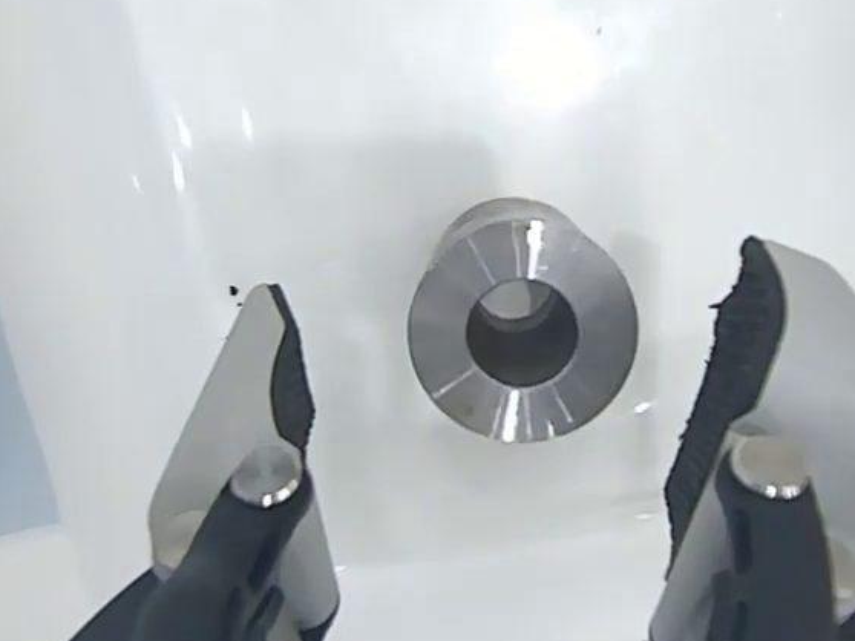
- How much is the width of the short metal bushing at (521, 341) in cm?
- about 3.8 centimeters
